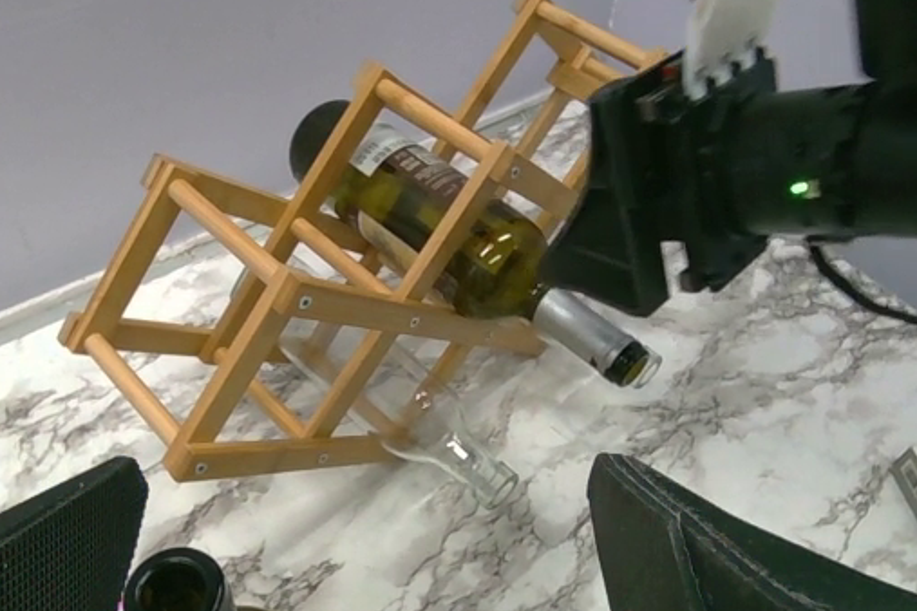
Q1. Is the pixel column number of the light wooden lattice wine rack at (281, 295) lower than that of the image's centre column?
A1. yes

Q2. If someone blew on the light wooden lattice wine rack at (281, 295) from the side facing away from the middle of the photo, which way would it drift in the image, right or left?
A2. right

